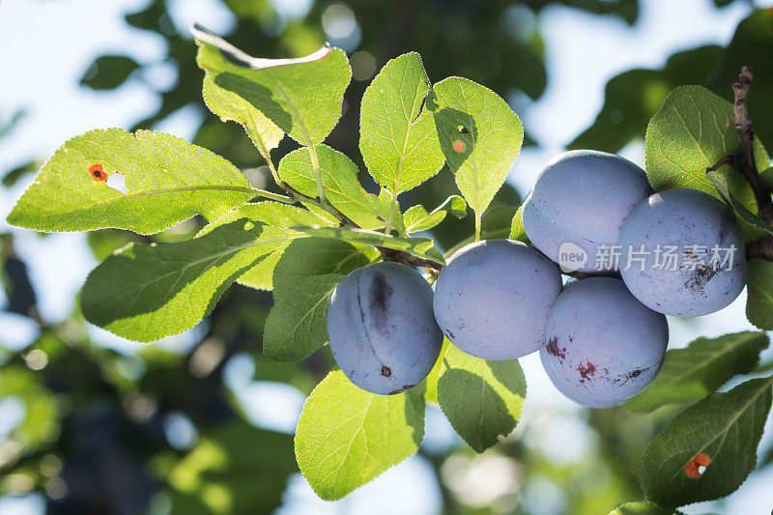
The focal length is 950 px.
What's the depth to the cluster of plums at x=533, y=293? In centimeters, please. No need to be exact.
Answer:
Approximately 28 cm.
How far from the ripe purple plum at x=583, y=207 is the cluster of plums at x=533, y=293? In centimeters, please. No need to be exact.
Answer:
Approximately 3 cm.
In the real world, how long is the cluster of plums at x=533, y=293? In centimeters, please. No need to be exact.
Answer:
Approximately 12 cm.
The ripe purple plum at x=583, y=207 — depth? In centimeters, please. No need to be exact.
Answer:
Approximately 27 cm.
